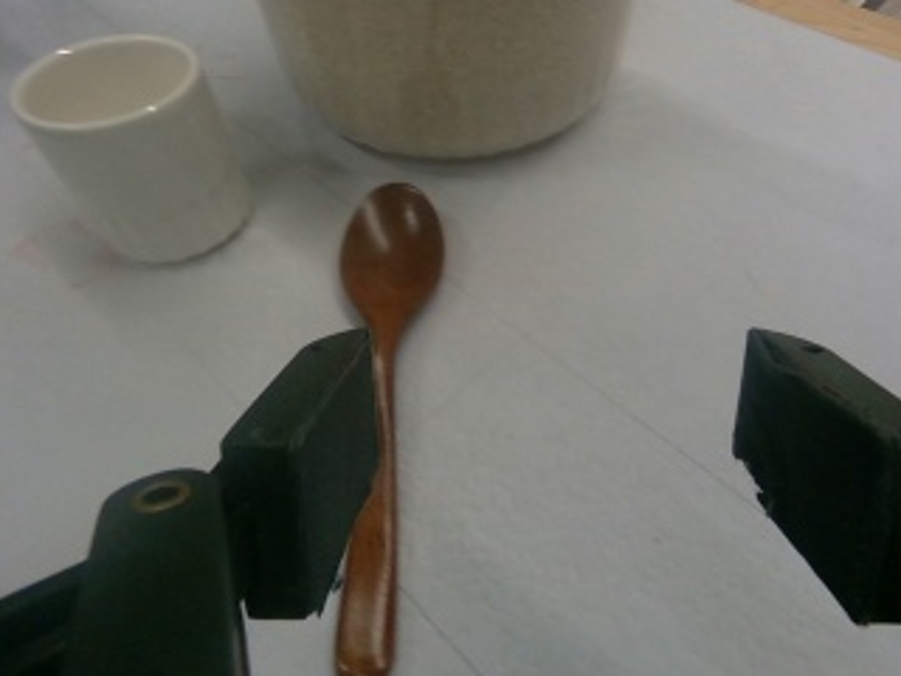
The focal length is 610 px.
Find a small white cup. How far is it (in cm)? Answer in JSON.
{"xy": [111, 99], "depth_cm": 24.5}
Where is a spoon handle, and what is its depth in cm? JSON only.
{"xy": [364, 649], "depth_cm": 16.5}
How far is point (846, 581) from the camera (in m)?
0.075
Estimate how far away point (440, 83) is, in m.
0.241
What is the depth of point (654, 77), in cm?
34.0
